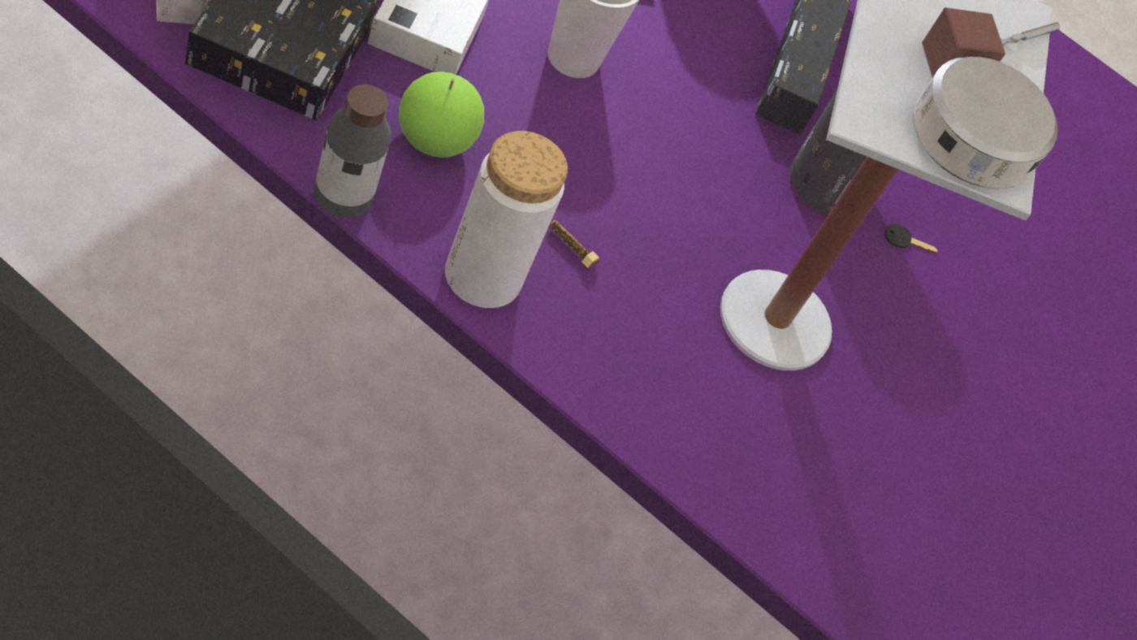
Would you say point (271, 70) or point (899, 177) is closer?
point (271, 70)

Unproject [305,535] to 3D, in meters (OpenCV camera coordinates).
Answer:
(-0.145, 0.119, 0.879)

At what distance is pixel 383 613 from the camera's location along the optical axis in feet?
2.842

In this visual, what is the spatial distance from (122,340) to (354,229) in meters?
0.801

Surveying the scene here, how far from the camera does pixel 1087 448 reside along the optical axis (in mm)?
1305

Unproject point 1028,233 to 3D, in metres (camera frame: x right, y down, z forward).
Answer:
(0.413, -0.078, 1.429)

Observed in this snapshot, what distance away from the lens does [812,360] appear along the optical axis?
1267mm

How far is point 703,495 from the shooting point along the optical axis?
1176mm

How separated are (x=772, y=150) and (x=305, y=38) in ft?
1.369

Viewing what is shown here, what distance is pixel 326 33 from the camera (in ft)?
4.186

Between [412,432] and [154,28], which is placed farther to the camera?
[412,432]

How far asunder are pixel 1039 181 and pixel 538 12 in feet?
1.602

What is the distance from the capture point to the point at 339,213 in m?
1.223

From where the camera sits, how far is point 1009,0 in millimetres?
1103

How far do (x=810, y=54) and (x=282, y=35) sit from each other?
0.471 metres

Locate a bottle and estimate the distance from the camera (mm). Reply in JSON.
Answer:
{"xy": [353, 153], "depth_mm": 1166}

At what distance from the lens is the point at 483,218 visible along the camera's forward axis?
1.134 meters

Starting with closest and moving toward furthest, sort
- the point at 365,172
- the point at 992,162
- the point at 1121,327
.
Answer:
the point at 992,162, the point at 365,172, the point at 1121,327
